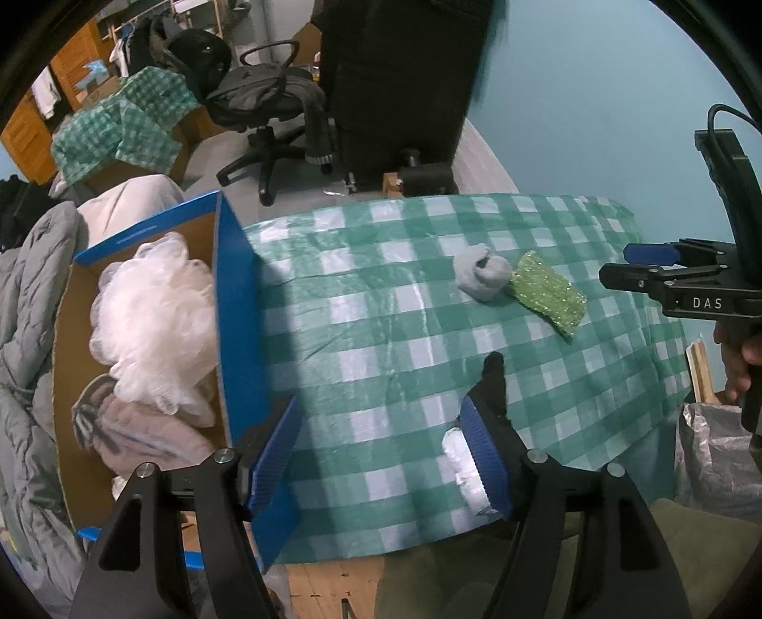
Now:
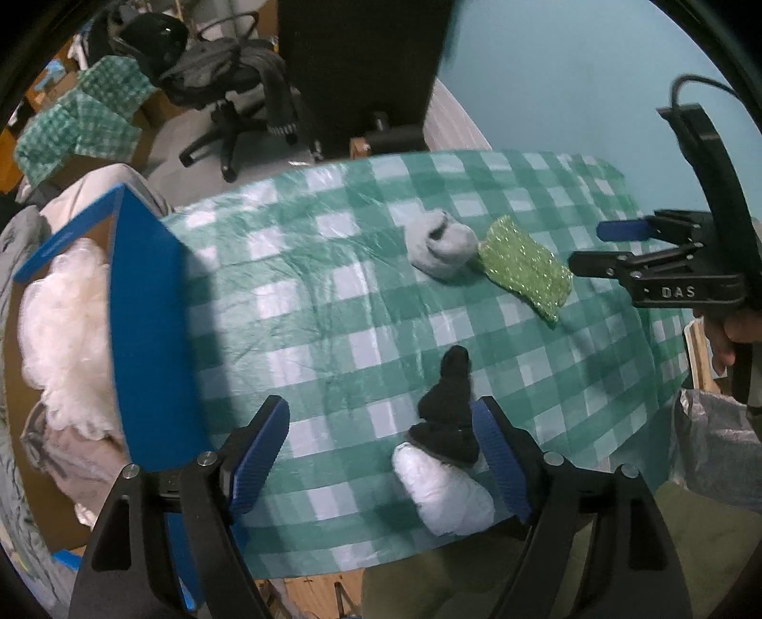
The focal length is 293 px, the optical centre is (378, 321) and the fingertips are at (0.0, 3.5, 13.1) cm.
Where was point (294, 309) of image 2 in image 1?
[363, 317]
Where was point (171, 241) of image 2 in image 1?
[249, 250]
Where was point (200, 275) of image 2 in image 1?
[275, 283]
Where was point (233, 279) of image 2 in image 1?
[307, 289]
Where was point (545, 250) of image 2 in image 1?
[564, 280]
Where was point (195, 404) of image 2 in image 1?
[266, 394]
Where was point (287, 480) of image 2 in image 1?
[347, 463]
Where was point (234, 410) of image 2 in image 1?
[303, 400]
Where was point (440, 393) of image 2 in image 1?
[480, 391]
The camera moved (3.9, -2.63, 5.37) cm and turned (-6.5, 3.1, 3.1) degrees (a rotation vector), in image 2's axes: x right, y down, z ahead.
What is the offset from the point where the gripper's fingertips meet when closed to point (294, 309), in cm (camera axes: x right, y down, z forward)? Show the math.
Match in image 1: (363, 317)
Lens distortion: small
Corrected for the turn = (363, 317) rotated by (6.5, -3.1, -3.1) degrees = (346, 285)
Disparity in x = 346 - 294 = 52 px
Pixels from centre = 346 - 378 = -32 px
Depth = (focal length · move right - pixels from centre · move ahead) / disparity = (293 · 3.9 - (-32) · 5.37) / 52 = (1142.7 - (-171.84)) / 52 = 1314.54 / 52 = 25.3 cm
Right of the camera ≈ -7.5 cm
Down from the camera ≈ -1.0 cm
Offset = (right, down, depth) - fingertips = (-7.5, -1.0, 25.3) - (0.0, 3.5, 13.1) = (-7.5, -4.5, 12.2) cm
Would closing now pinch that exact spot? no
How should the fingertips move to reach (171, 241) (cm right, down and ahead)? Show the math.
Match in image 1: (249, 250)
Lens distortion: too large to triangulate
Depth by eye ≈ 22.7 cm
Right of the camera ≈ -20.4 cm
Down from the camera ≈ -7.9 cm
Offset = (right, down, depth) - fingertips = (-20.4, -7.9, 22.7) - (0.0, 3.5, 13.1) = (-20.4, -11.4, 9.6) cm
Would closing now pinch that exact spot? no
